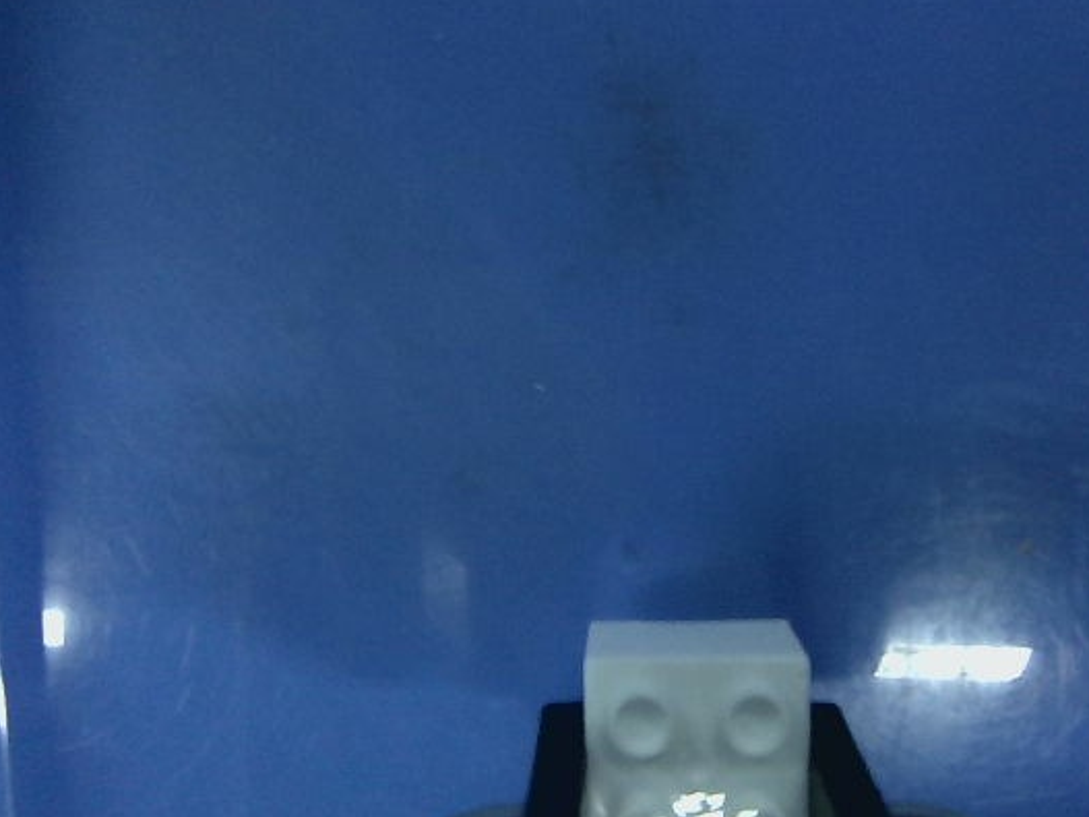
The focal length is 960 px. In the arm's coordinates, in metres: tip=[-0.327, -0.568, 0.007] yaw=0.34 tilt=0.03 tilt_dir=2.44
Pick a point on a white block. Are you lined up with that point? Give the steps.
White block: pixel (695, 706)
Where the gripper would land: (699, 753)
Offset right in the image: about -0.002 m
Offset up in the image: about 0.016 m
Image right, in the arm's axes = (cos(yaw), sin(yaw)) = (cos(0.34), sin(0.34)) = (0.943, 0.333)
Image up, in the arm's axes = (-sin(yaw), cos(yaw)) = (-0.333, 0.943)
Move = offset right * image right + offset up * image up = -0.002 * (0.943, 0.333) + 0.016 * (-0.333, 0.943) = (-0.007, 0.014) m
Target = tip + move = (-0.327, -0.568) + (-0.007, 0.014) = (-0.334, -0.554) m
Length of the move = sqrt((-0.007)^2 + 0.014^2) = 0.016 m
Lined up (within 0.02 m)? 0.016 < 0.02, so yes
